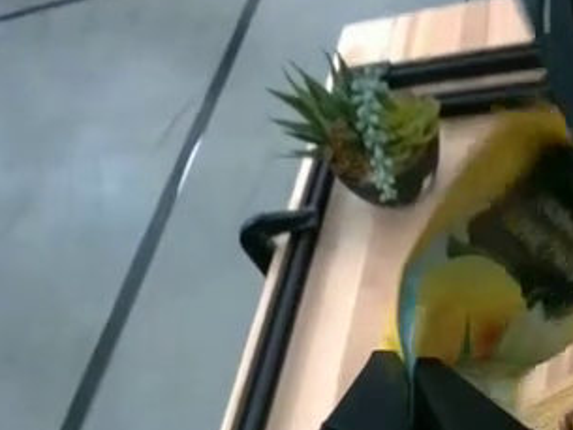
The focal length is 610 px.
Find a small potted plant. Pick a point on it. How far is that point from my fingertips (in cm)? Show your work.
Where the fingertips would meet: at (416, 382), depth ~ 11.0 cm
Small potted plant: at (365, 126), depth ~ 49.7 cm
Forward = object depth - fingertip depth = 49.7 - 11.0 = 38.7 cm
Right of the fingertips ~ -0.6 cm
Down from the fingertips ~ -14.1 cm
Total distance = sqrt(forward**2 + right**2 + down**2) = sqrt(38.7**2 + (-0.6)**2 + (-14.1)**2) = 41.2 cm
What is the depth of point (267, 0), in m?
2.608
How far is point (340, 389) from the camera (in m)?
0.481
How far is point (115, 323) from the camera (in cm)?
186.4
